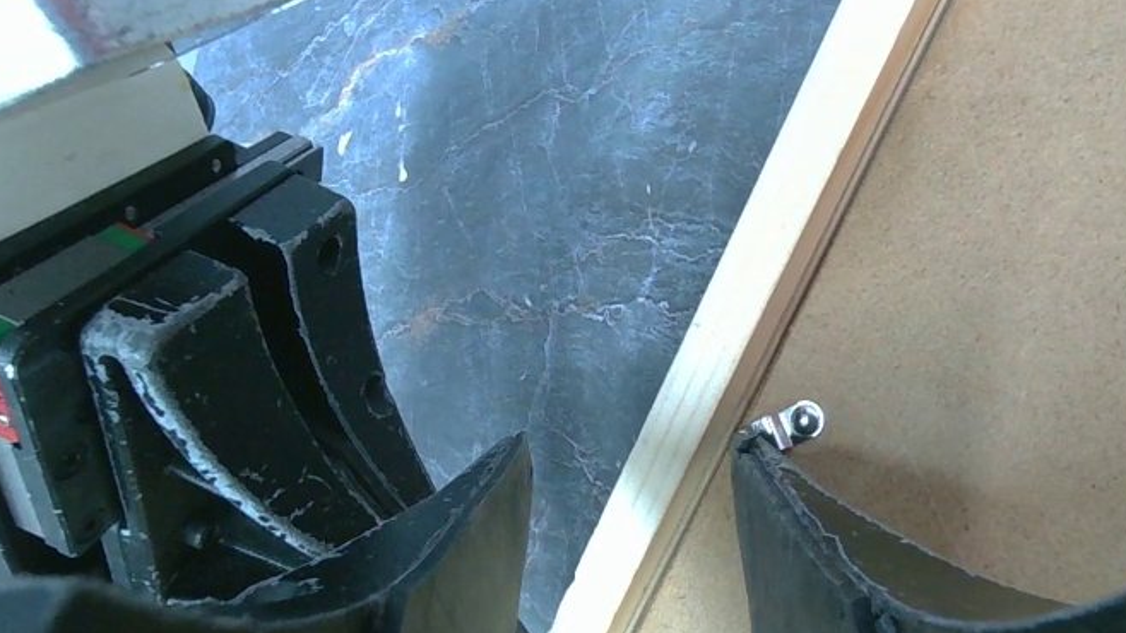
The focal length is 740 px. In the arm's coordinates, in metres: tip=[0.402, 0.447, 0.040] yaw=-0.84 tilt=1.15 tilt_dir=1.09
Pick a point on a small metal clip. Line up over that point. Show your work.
Small metal clip: at (791, 426)
Where the gripper would land: (676, 453)
Gap right in the picture ~ 0.021 m
Gap up in the picture ~ 0.005 m
Picture right, in the arm's axes = (cos(yaw), sin(yaw)) = (cos(-0.84), sin(-0.84)) = (0.667, -0.745)
Picture up, in the arm's axes = (-sin(yaw), cos(yaw)) = (0.745, 0.667)
Move = gap right * picture right + gap up * picture up = 0.021 * (0.667, -0.745) + 0.005 * (0.745, 0.667) = (0.018, -0.012) m
Goal = tip + move = (0.402, 0.447) + (0.018, -0.012) = (0.420, 0.435) m
Length of the move = sqrt(0.018**2 + (-0.012)**2) = 0.022 m
Already lined up (within 0.02 m)? 0.022 >= 0.02, so no
